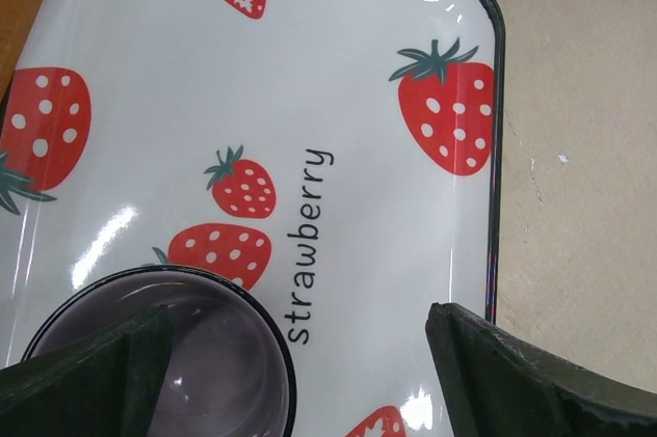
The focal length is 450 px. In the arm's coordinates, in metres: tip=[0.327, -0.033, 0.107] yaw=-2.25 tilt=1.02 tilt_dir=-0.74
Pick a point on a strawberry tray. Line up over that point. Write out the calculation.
Strawberry tray: pixel (246, 135)
Going straight down, the gripper lands at: (292, 318)
Error right in the image ≈ -0.027 m
Error up in the image ≈ 0.099 m
Image right, in the arm's axes = (cos(yaw), sin(yaw)) = (cos(-2.25), sin(-2.25)) = (-0.628, -0.778)
Image up, in the arm's axes = (-sin(yaw), cos(yaw)) = (0.778, -0.628)
Move = error right × image right + error up × image up = -0.027 × (-0.628, -0.778) + 0.099 × (0.778, -0.628) = (0.094, -0.041) m
Goal = tip + move = (0.327, -0.033) + (0.094, -0.041) = (0.421, -0.074) m
Length of the move = √(0.094² + (-0.041)²) = 0.103 m
Lined up to begin with (within 0.02 m)? 0.103 ≥ 0.02, so no
